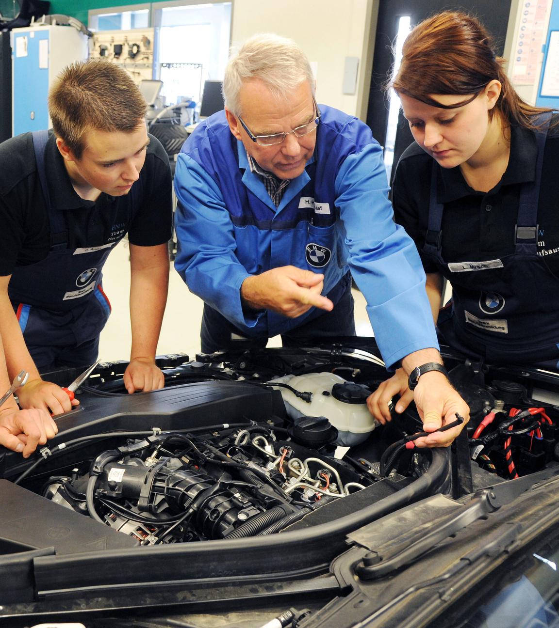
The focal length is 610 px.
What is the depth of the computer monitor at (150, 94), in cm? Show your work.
Endpoints: (150, 79), (150, 106)
Actual span ≈ 26.2 cm
Apparent span = 106 - 79 = 27 px
Distance from the camera = focal length × actual span / apparent span = 610 × 26.2 / 27 = 591.9 cm
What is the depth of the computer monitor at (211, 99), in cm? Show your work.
Endpoints: (211, 80), (206, 117)
Actual span ≈ 34.7 cm
Apparent span = √((211 - 206)² + (117 - 80)²) = 37 px
Distance from the camera = focal length × actual span / apparent span = 610 × 34.7 / 37 = 572.1 cm
